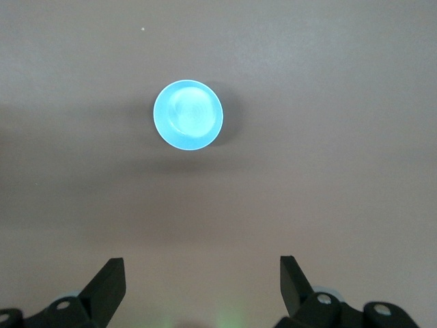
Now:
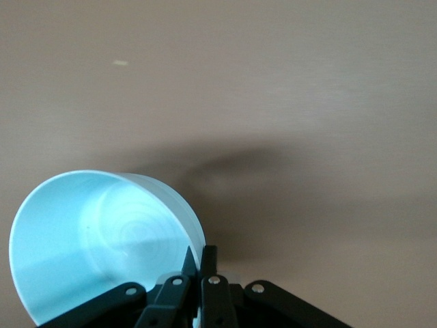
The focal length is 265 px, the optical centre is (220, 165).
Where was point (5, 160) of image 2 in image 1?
[74, 71]
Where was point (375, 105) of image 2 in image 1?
[262, 65]
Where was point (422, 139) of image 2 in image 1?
[279, 83]
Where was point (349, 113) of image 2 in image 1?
[251, 67]
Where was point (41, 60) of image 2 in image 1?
[101, 18]
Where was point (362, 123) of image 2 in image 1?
[256, 73]
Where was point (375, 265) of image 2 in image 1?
[256, 138]
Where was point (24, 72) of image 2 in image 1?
[90, 23]
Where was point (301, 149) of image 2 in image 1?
[229, 82]
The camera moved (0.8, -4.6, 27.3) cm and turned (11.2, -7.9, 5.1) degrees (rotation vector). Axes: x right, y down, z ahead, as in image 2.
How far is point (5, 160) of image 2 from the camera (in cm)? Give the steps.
Match in image 1: (74, 71)
Lens distortion: small
Without the rotation = (74, 71) rotated by (-11.2, 7.9, -5.1) degrees = (119, 140)
Parallax in x = 119 - 5 = 114 px
Pixels from centre = 119 - 220 = -101 px
Depth = (focal length * move right - pixels from centre * move ahead) / parallax = (265 * 0.8 - (-101) * 27.3) / 114 = (212 - (-2757.3)) / 114 = 2969.3 / 114 = 26.0 cm
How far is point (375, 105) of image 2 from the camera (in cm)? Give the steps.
Match in image 1: (262, 65)
Lens distortion: small
Without the rotation = (262, 65) rotated by (-11.2, 7.9, -5.1) degrees = (291, 114)
Parallax in x = 291 - 375 = -84 px
Pixels from centre = 291 - 220 = 71 px
Depth = (focal length * move right - pixels from centre * move ahead) / parallax = (265 * 0.8 - 71 * 27.3) / (-84) = (212 - 1938.3) / (-84) = -1726.3 / (-84) = 20.6 cm
